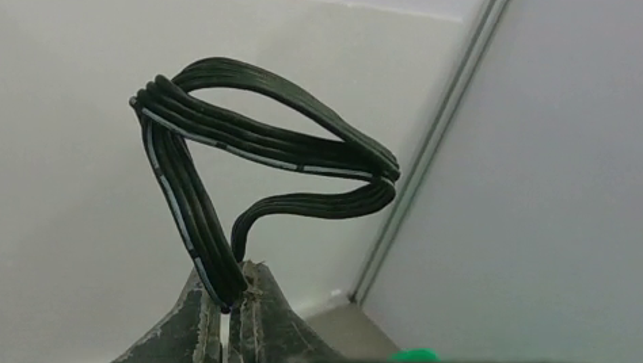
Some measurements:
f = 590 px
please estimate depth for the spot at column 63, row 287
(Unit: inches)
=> About 28.3 inches
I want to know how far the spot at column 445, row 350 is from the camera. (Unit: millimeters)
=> About 1120 millimeters
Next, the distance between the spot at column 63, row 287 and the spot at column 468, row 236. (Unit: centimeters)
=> About 68.4 centimeters
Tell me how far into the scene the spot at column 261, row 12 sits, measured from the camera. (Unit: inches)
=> About 27.7 inches
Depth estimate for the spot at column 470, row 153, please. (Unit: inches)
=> About 41.3 inches
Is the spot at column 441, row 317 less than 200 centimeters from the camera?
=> Yep
